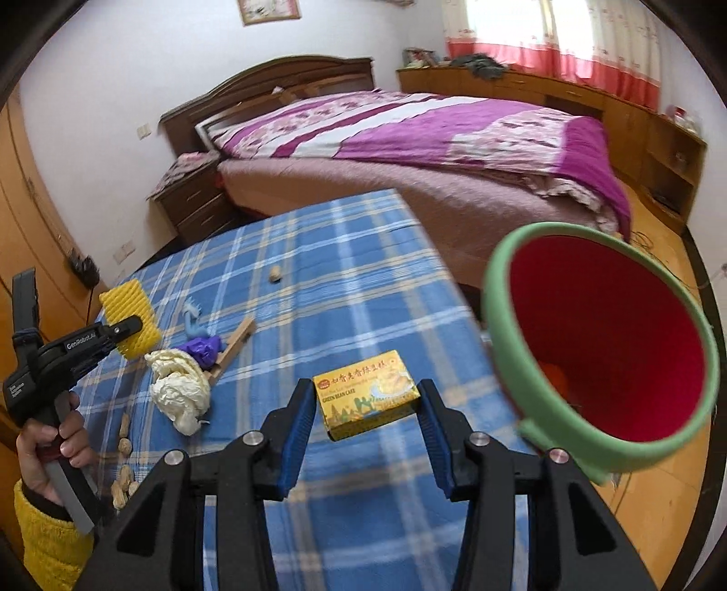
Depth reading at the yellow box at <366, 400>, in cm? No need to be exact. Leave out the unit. 11
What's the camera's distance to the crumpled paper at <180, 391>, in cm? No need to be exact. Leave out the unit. 16
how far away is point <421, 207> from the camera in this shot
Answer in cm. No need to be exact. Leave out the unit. 67
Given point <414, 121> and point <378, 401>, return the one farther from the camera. point <414, 121>
